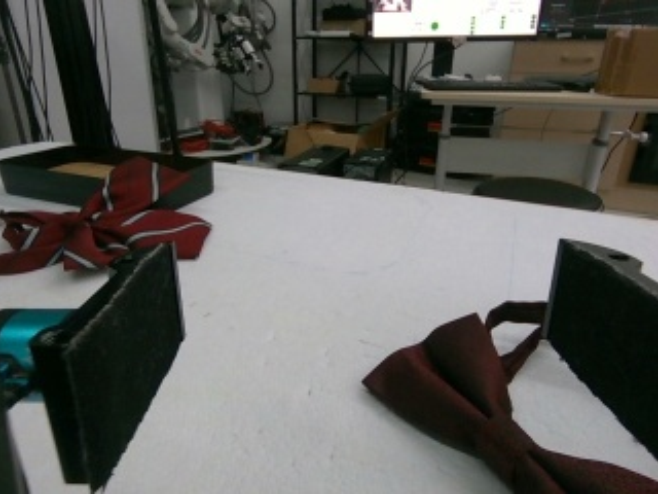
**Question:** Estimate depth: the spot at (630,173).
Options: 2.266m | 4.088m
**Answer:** 2.266m

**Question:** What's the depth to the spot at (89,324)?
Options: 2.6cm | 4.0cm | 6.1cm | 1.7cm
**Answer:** 6.1cm

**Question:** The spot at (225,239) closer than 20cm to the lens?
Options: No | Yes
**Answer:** No

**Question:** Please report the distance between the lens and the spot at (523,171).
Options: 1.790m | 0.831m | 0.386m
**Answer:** 1.790m

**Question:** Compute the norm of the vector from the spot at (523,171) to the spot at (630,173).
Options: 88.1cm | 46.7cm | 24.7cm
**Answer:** 88.1cm

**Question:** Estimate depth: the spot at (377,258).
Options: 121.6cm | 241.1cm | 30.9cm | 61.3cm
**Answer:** 30.9cm

